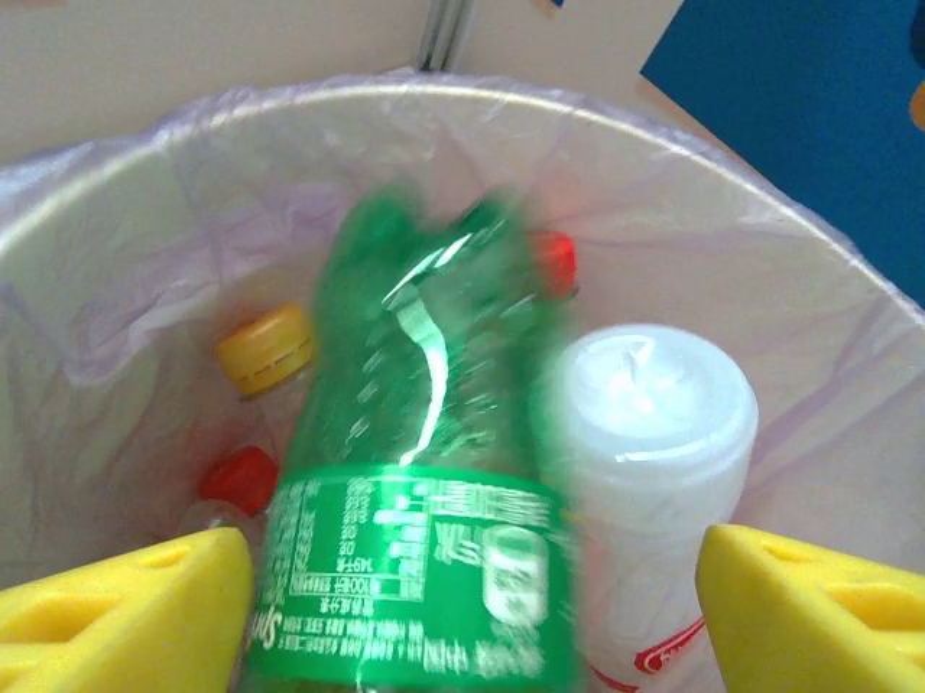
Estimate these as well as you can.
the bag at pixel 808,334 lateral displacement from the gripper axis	5 inches right
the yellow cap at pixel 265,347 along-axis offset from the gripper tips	3 inches
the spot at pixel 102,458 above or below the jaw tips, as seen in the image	above
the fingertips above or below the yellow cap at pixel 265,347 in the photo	below
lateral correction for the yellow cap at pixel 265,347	left
